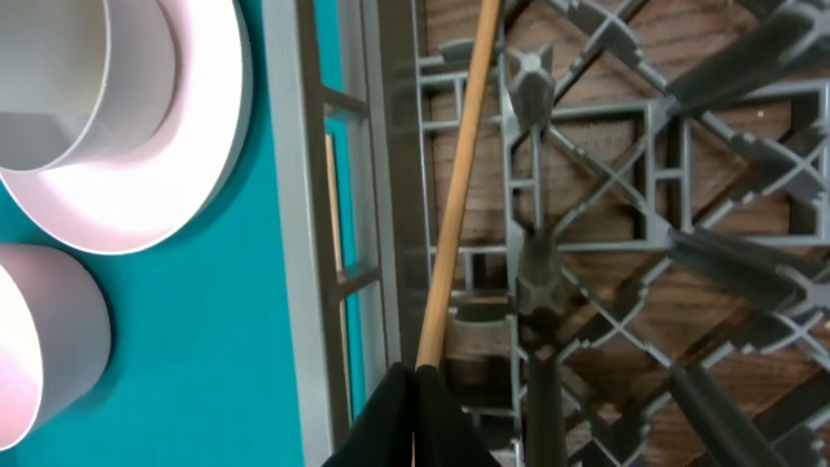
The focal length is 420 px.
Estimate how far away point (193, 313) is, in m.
0.24
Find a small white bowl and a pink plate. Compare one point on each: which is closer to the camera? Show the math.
Small white bowl: pixel (56, 336), depth: about 21.8 cm
Pink plate: pixel (113, 205), depth: about 24.2 cm
Comparison: 21.8 < 24.2
Closer to the camera: small white bowl
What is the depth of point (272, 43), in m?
0.10
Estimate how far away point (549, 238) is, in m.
0.17
